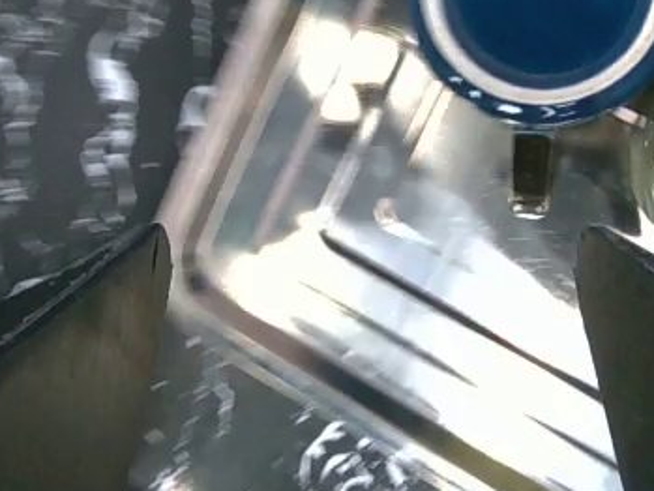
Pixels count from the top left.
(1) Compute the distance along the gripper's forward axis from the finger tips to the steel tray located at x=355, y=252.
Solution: About 9.0 centimetres, forward only.
